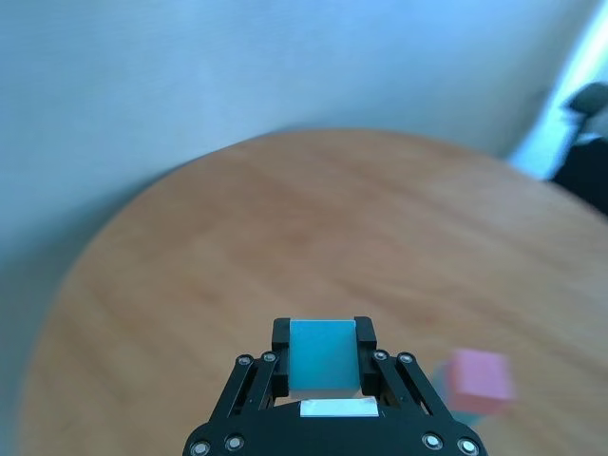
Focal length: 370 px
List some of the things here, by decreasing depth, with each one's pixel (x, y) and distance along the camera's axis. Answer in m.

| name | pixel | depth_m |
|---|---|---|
| black chair | [583, 172] | 1.035 |
| pink cube | [479, 382] | 0.233 |

